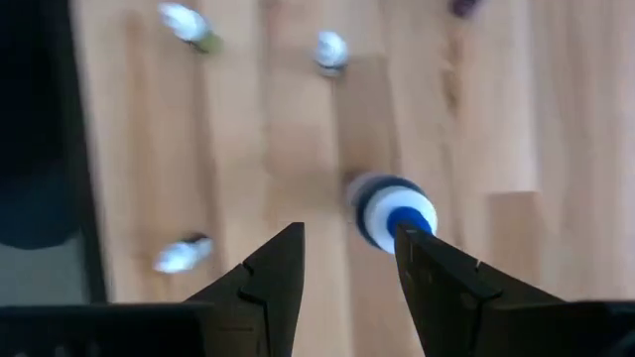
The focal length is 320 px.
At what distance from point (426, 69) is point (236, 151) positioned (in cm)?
14.5

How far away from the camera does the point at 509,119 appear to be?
0.216 m

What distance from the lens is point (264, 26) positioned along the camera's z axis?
0.743ft

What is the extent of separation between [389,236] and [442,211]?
119mm

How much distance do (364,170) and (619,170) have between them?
16.8 cm

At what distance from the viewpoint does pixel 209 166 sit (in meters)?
0.238

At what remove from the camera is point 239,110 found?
233 mm

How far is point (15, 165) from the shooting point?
0.251 metres

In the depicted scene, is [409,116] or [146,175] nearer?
[409,116]

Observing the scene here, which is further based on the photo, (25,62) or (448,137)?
(25,62)

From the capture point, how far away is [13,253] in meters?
0.257

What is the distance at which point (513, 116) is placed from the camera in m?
0.216

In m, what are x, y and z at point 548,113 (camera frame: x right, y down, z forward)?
(0.150, -0.044, 0.214)

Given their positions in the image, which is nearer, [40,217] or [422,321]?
[422,321]

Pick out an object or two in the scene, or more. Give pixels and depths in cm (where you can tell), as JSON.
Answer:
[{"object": "tabletop", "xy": [297, 129], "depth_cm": 23.0}, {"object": "blue-capped food coloring bottle", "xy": [391, 212]}]

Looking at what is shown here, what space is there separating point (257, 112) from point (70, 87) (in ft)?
0.477

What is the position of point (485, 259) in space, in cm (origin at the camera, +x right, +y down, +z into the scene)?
(11.3, 5.6, 22.5)

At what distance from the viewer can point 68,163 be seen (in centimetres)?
24.7
